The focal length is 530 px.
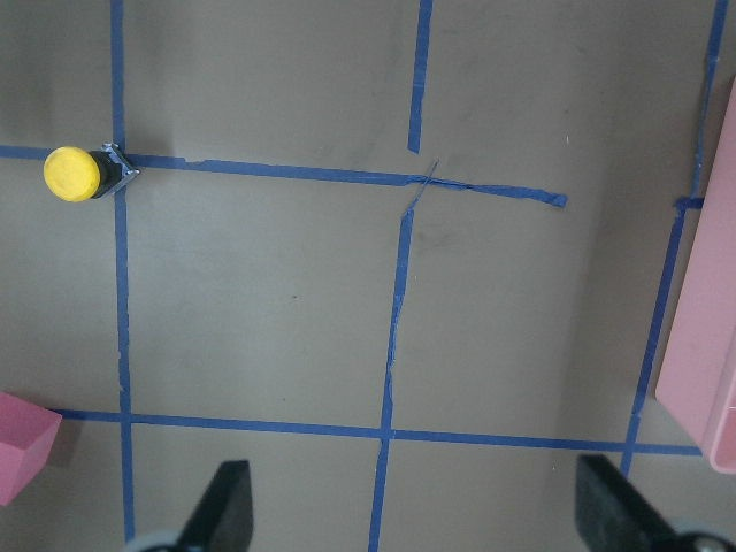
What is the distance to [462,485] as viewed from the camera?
0.519m

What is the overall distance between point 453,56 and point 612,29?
128mm

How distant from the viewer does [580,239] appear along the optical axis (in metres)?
0.463

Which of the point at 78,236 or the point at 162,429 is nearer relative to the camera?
the point at 78,236

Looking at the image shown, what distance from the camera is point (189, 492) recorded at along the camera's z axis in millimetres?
515

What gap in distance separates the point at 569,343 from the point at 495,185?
6.33 inches

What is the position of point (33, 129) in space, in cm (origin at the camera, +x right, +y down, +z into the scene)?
(-27.4, -12.1, 43.4)

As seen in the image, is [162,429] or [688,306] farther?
[162,429]

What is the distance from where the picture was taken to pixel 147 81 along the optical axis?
0.427 m

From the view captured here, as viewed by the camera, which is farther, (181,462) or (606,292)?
(181,462)

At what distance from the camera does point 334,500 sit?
0.520 meters

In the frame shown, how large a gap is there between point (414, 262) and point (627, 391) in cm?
23.7

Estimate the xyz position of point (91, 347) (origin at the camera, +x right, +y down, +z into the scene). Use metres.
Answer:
(-0.250, 0.063, 0.479)

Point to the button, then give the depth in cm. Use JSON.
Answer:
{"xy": [77, 173], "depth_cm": 37.1}

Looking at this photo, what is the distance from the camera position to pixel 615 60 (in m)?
0.428

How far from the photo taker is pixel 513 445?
50.9 centimetres

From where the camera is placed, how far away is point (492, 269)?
468 millimetres

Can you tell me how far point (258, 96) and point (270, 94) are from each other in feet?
0.034
